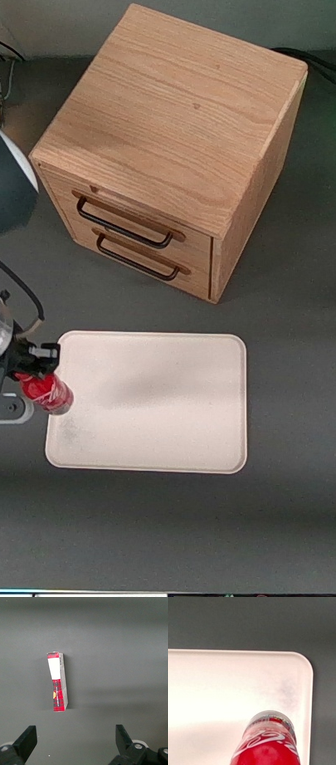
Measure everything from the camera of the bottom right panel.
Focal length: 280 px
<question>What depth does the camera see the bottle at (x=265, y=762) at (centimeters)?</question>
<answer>Approximately 16.8 cm</answer>
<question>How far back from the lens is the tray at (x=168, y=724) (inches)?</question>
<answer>Approximately 18.6 in</answer>
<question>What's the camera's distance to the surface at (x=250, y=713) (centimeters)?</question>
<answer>Approximately 45.8 cm</answer>
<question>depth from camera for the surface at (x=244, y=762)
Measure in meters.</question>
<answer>Approximately 0.174 m</answer>
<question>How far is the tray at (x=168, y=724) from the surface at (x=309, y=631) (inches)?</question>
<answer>Approximately 10.8 in</answer>
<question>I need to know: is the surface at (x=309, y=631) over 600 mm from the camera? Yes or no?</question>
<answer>No</answer>
